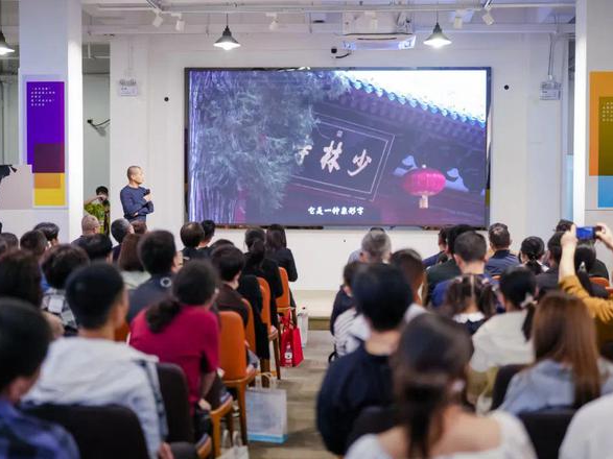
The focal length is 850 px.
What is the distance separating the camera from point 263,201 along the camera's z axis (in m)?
10.7

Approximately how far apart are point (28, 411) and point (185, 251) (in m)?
3.77

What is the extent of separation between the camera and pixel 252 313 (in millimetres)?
5011

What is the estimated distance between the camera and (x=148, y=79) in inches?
428

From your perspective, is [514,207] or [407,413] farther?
[514,207]

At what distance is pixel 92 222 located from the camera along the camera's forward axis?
693cm

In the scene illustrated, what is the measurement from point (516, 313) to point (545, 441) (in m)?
1.06

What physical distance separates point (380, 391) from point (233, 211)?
27.4 ft

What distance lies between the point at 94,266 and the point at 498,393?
134cm

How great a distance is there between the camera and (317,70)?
10585 mm

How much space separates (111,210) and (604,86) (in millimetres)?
6146

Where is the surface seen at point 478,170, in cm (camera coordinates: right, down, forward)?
(212, -73, 1047)

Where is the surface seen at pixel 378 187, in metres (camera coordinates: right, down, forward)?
(0.89, -0.52, 10.57)

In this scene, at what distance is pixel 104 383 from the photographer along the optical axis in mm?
2393

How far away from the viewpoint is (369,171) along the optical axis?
10578 mm

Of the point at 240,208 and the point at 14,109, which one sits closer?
the point at 240,208

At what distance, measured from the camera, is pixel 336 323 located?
3809mm

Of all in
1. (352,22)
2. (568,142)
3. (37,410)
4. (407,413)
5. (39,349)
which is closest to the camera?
(407,413)

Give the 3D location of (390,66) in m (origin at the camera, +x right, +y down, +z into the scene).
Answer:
(1.04, -2.03, 10.55)

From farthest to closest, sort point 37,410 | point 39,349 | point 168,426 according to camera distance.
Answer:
point 168,426
point 37,410
point 39,349

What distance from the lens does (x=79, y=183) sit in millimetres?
9245

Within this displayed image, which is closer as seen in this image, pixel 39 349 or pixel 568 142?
pixel 39 349

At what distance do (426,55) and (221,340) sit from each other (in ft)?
23.6
